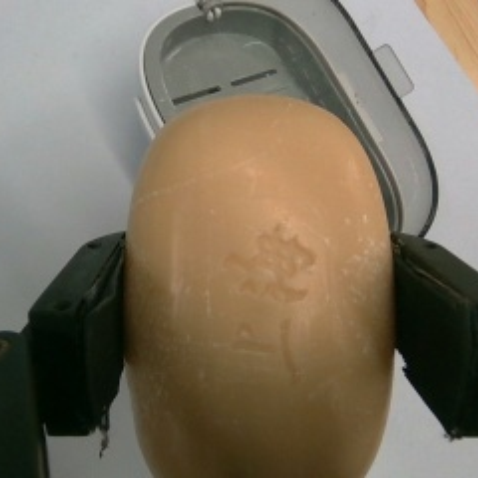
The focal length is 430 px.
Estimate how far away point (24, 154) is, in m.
0.193
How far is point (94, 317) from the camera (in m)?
0.072
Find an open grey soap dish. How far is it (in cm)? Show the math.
Location: (381, 120)
Edges: (147, 32), (421, 136)
Size in the image = √((421 − 147)² + (136 − 32)²) = 293 px
True size ≈ 10.5 cm
Distance from the camera = focal length × true size ÷ size in the image = 430 × 10.5 ÷ 293 = 15.4 cm
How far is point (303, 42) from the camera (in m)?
0.182
